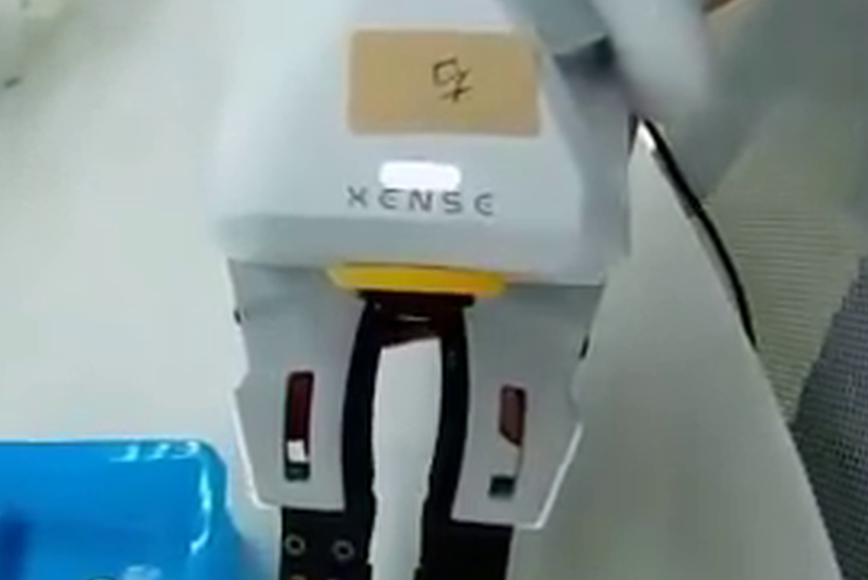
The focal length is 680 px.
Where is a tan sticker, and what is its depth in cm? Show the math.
Location: (424, 78)
Edges: (349, 80), (535, 84)
Apparent span = sqrt((535 - 349)^2 + (84 - 80)^2) = 186 px
Physical span ≈ 2.6 cm
Distance = focal length * physical span / apparent span = 680 * 2.6 / 186 = 9.5 cm
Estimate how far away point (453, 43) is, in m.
0.088
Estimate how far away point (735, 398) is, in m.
0.260
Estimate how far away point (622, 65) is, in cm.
9.6
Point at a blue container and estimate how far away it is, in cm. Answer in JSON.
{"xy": [59, 575], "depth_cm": 22.6}
